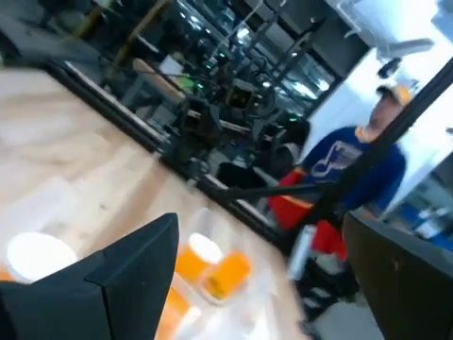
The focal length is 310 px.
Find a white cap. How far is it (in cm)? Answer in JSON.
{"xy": [40, 255], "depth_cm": 22.3}
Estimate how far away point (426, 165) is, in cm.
394.7
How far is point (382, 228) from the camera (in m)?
0.088
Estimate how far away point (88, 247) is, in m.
0.360
